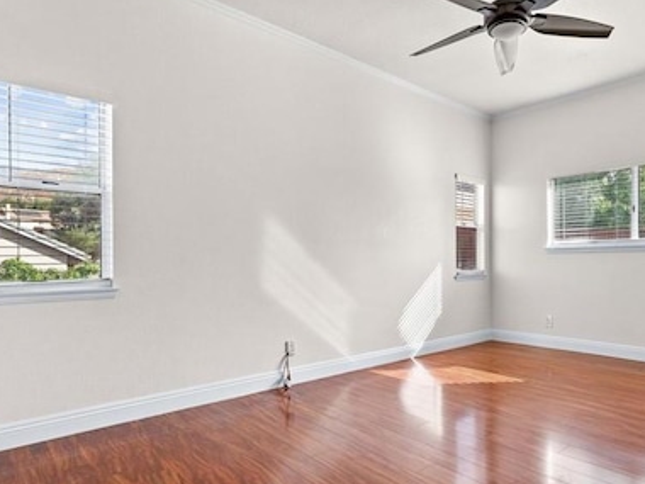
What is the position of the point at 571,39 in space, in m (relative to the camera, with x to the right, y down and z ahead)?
(2.09, -1.69, 3.69)

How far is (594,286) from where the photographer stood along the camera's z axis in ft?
15.1

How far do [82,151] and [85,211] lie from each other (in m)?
0.36

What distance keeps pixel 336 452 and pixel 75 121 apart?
252 centimetres

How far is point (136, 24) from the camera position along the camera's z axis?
11.3 ft

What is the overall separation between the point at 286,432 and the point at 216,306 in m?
1.15

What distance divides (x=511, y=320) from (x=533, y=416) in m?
2.86

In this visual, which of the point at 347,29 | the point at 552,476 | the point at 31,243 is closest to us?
the point at 552,476

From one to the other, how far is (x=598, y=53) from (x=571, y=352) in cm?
304

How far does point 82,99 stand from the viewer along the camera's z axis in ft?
10.6

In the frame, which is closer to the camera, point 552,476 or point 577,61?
point 552,476

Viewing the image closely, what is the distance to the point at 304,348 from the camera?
4098 mm

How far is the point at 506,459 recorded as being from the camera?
226 centimetres

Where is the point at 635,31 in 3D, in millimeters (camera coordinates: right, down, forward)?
(2549, -1719, 3495)

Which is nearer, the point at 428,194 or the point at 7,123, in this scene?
the point at 7,123

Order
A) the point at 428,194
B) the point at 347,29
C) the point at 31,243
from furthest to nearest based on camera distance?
the point at 428,194, the point at 347,29, the point at 31,243

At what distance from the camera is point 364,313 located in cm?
453

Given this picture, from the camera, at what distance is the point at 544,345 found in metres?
5.08

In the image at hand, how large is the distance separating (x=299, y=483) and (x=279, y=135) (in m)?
2.72

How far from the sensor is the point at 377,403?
337 cm

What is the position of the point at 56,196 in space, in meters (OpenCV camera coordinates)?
(-1.53, -0.26, 3.18)

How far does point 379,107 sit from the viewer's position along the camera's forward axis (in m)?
4.75

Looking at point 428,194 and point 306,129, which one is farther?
point 428,194
